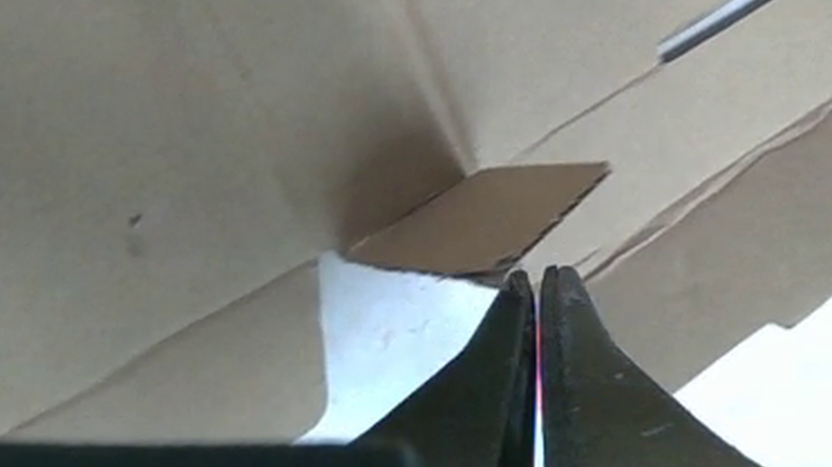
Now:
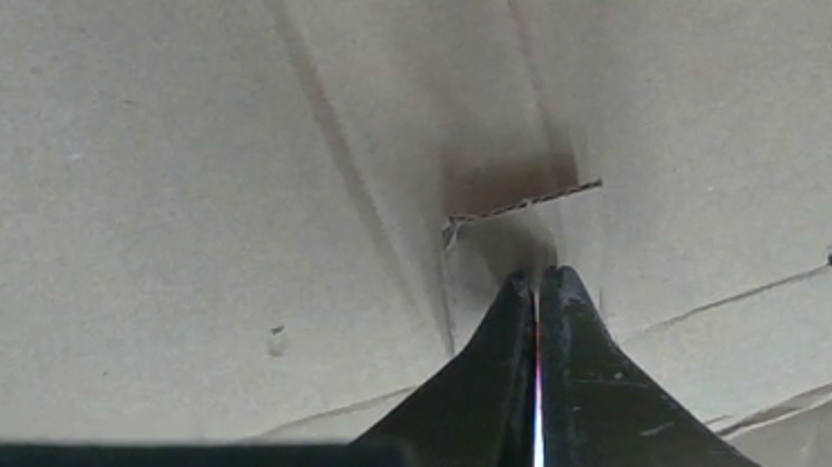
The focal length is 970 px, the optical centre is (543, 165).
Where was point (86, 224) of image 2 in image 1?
out of view
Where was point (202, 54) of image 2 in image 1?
out of view
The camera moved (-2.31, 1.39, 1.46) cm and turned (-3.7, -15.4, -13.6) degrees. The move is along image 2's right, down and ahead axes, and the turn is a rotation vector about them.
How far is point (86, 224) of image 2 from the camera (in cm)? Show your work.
Same point in image 1: out of view, so can't triangulate
Depth by eye ≈ 13.8 cm
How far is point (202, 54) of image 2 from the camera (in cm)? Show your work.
Same point in image 1: out of view, so can't triangulate
Depth by eye ≈ 12.8 cm
